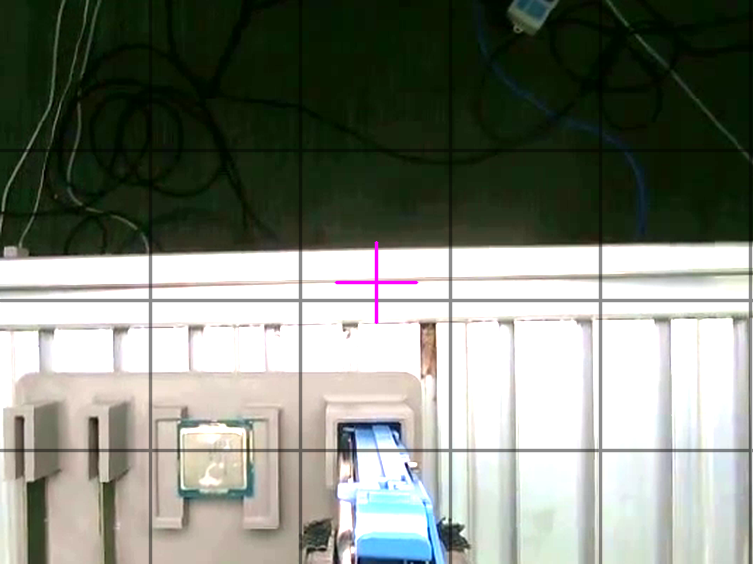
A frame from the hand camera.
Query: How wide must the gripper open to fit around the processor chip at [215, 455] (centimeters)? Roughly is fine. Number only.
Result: 4
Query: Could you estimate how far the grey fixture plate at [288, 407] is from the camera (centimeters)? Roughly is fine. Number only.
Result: 28
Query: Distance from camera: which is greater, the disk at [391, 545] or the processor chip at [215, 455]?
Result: processor chip
